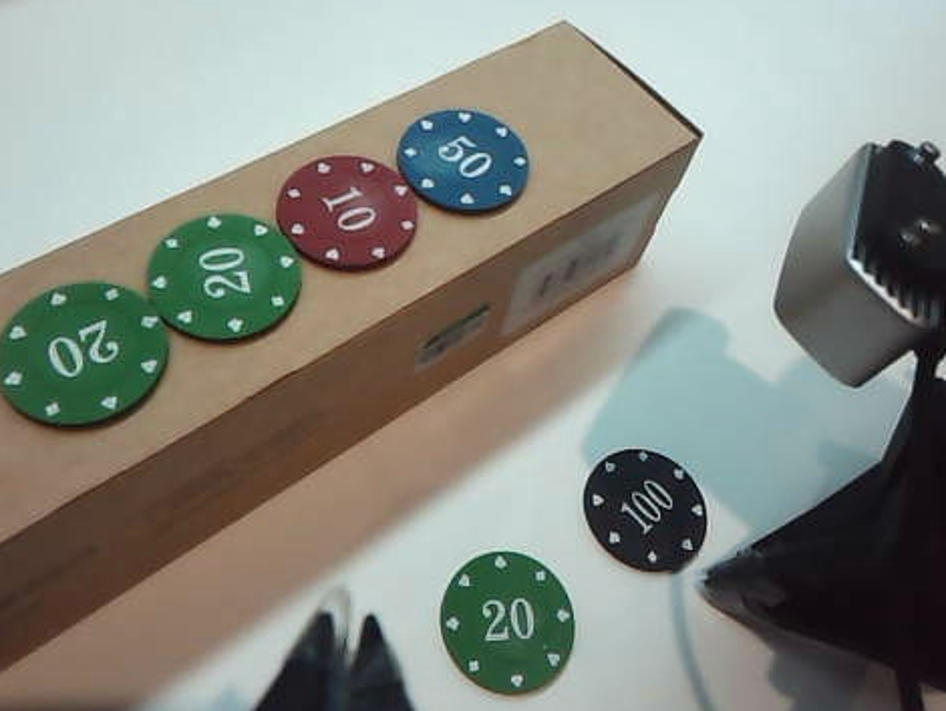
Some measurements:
Q1. What's the approach distance from the fingertips to the black chip seen at <645, 506>?
A1. Around 154 millimeters

Q2. What's the sideways correction so the jaws line up with the black chip seen at <645, 506>?
A2. 75 millimeters to the right

